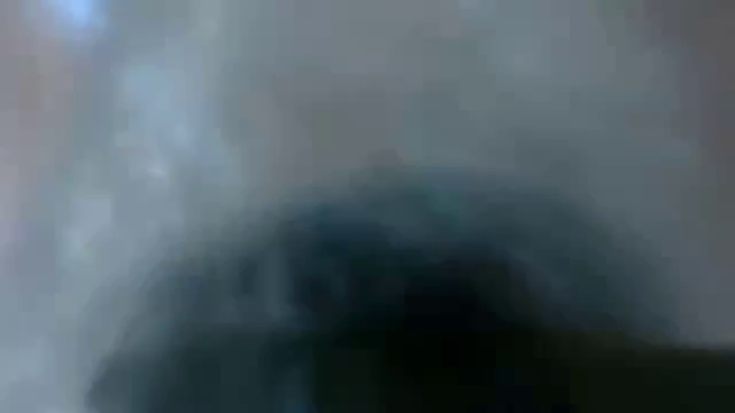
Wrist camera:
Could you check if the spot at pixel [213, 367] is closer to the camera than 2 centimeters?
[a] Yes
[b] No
b
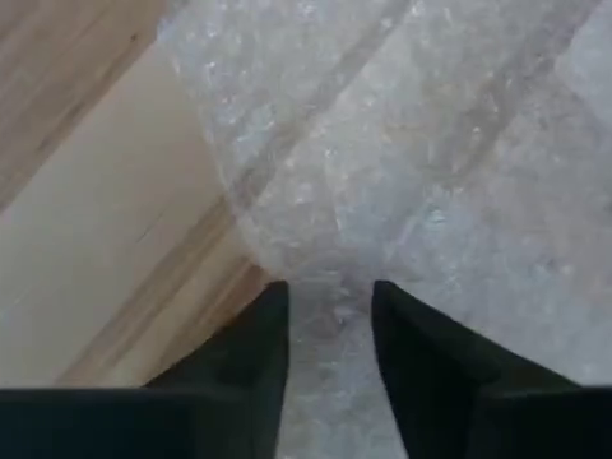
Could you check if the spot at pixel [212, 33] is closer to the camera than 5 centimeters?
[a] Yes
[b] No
b
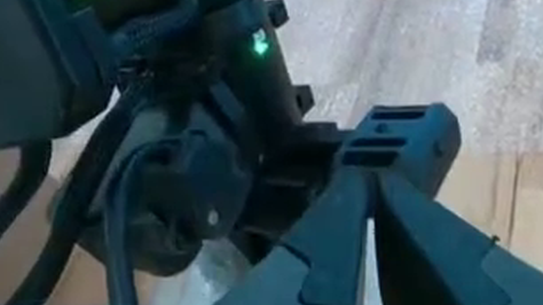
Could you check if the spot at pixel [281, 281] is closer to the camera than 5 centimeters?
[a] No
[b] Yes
a
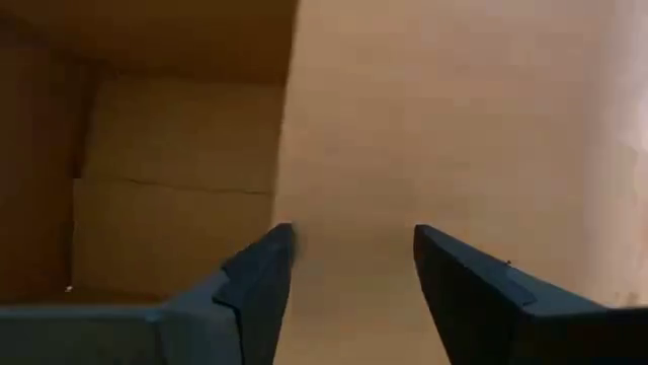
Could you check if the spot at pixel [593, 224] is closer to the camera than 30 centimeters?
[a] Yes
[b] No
a
